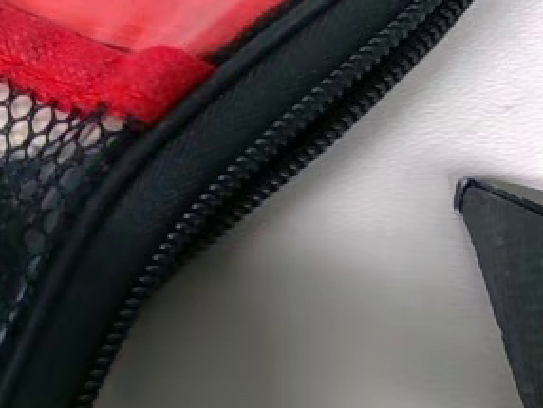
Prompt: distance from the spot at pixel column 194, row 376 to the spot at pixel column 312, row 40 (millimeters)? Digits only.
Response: 47

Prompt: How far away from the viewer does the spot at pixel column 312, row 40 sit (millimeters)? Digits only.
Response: 93

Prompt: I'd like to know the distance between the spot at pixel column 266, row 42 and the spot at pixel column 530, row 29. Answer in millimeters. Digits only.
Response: 45

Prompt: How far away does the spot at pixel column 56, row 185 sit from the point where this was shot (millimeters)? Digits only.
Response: 91

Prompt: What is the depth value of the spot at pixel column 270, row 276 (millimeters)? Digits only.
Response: 107

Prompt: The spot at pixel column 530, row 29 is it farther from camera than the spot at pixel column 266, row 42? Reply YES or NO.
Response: YES

